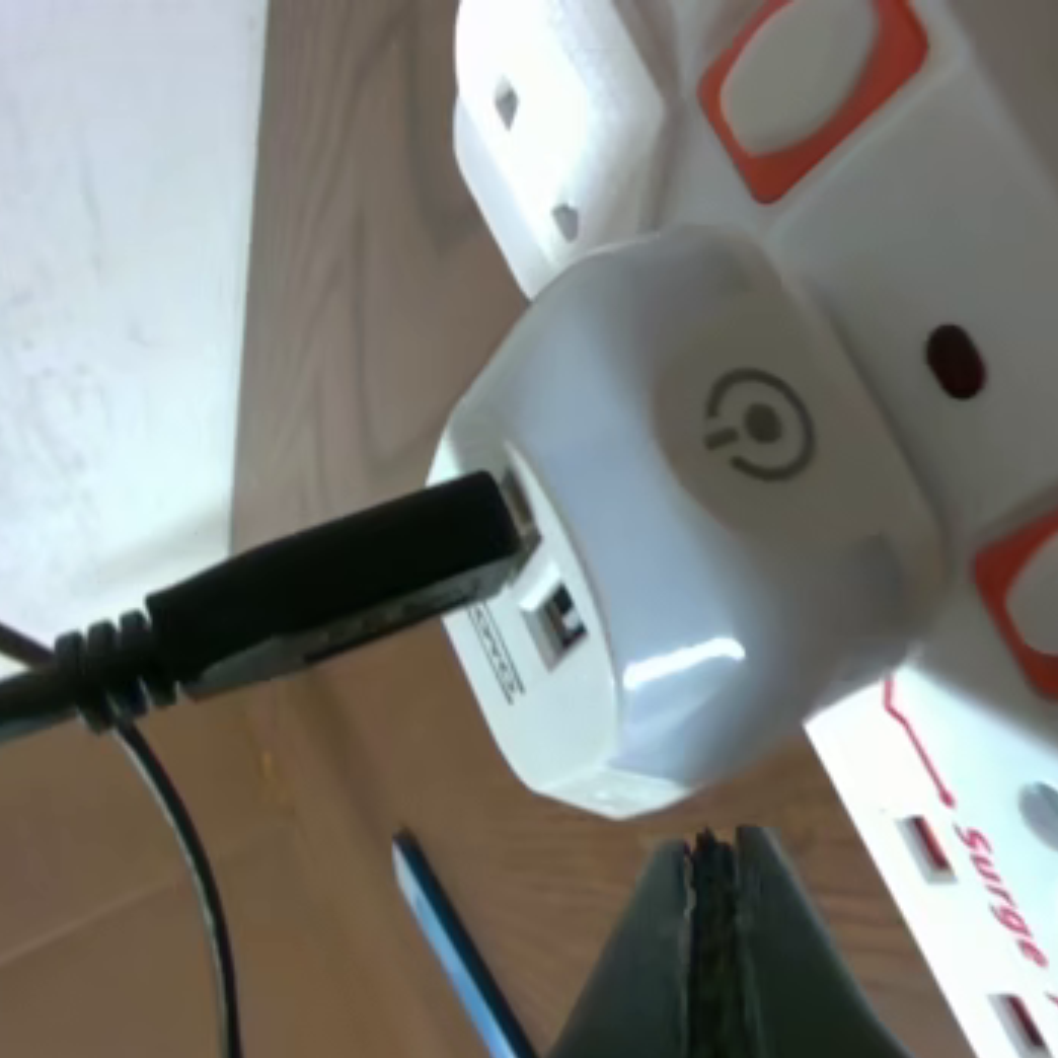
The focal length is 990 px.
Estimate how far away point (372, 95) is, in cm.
23.3
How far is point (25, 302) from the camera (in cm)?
35.7
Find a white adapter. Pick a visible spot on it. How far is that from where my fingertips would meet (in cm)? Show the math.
Where the fingertips would meet: at (672, 903), depth ≈ 9.5 cm
White adapter: at (722, 594), depth ≈ 7.5 cm
Ahead = object depth − fingertip depth = 7.5 − 9.5 = -2.0 cm
Right of the fingertips ≈ 0.4 cm
Down from the fingertips ≈ -3.1 cm
Straight-line distance = √(ahead² + right² + down²) = √((-2.0)² + 0.4² + (-3.1)²) = 3.7 cm
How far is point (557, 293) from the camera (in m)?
0.082
